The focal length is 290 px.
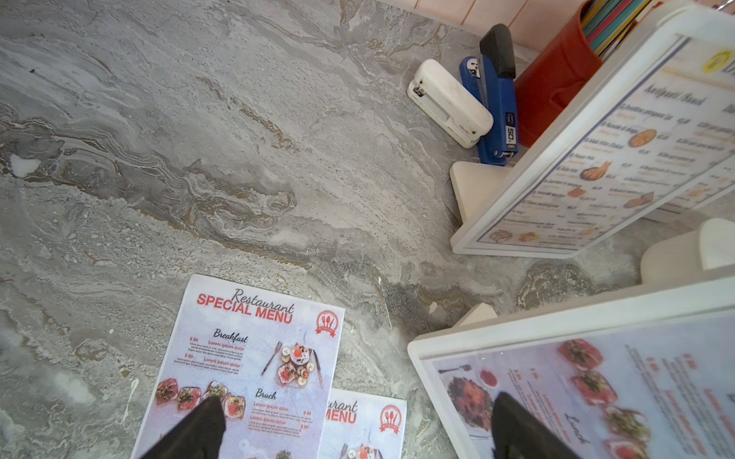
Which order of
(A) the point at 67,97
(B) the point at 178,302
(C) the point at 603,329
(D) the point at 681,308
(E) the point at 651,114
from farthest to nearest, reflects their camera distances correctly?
(A) the point at 67,97 > (B) the point at 178,302 > (E) the point at 651,114 > (C) the point at 603,329 > (D) the point at 681,308

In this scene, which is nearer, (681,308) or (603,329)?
(681,308)

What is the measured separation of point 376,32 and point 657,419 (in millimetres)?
419

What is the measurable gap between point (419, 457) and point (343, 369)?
0.10 m

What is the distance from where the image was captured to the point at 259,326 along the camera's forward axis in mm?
244

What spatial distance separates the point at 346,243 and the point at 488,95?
24.2 cm

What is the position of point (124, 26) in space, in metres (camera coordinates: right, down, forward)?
(-0.247, -0.193, 0.291)

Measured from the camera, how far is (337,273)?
278mm

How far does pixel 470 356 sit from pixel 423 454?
0.12 m

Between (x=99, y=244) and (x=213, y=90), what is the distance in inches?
6.76

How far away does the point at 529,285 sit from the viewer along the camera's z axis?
0.33m

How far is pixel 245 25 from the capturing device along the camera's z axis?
1.084 feet

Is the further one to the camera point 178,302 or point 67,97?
point 67,97

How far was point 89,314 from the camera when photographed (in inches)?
8.47

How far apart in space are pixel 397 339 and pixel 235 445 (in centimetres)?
15.7

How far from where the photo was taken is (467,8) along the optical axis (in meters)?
0.44

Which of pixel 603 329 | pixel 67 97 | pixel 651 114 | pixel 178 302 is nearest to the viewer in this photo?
pixel 603 329

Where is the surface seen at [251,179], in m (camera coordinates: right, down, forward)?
(-0.114, -0.045, 0.281)

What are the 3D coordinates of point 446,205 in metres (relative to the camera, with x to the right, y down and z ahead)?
(0.088, -0.025, 0.334)

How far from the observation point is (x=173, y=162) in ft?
0.87

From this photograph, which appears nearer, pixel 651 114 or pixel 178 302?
pixel 651 114

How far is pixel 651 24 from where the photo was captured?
0.15 metres

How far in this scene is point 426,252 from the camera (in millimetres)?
310
